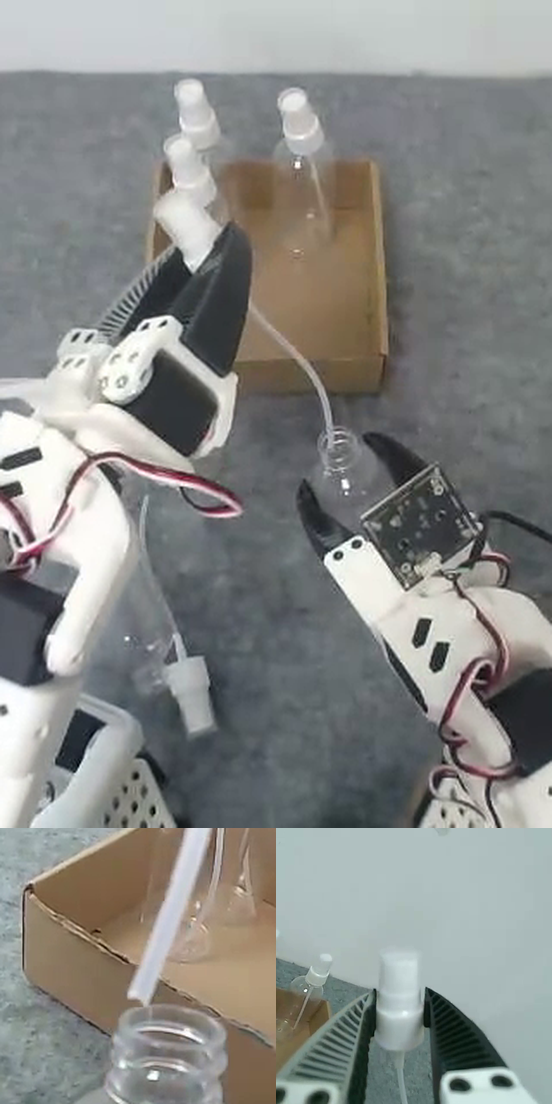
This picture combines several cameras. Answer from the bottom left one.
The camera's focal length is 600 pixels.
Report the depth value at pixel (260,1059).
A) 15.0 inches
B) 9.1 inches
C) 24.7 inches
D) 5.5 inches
B

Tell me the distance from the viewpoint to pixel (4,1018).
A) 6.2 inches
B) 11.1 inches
B

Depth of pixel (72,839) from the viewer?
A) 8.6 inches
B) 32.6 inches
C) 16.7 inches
C

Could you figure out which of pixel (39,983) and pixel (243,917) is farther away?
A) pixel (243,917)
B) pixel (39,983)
A

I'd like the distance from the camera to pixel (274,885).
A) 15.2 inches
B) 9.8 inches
A

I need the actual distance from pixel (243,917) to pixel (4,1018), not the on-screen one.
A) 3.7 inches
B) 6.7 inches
B

